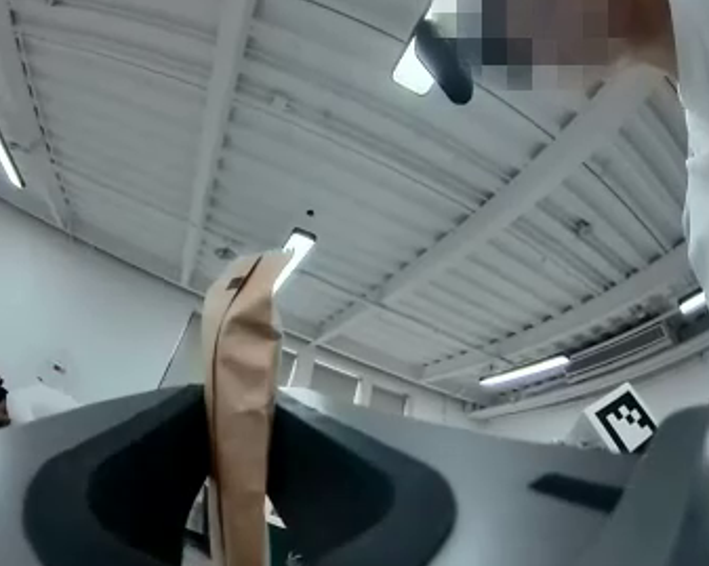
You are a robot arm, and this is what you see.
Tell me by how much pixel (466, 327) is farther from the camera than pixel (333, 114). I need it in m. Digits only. 2.02
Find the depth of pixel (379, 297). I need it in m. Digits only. 3.29
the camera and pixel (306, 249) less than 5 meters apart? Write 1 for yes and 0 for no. 1
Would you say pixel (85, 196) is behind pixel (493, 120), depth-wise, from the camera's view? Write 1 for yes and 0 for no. 1
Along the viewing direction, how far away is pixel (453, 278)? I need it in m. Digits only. 3.07
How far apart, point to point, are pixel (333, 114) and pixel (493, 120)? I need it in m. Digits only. 0.93
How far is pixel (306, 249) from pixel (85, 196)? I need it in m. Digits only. 2.71
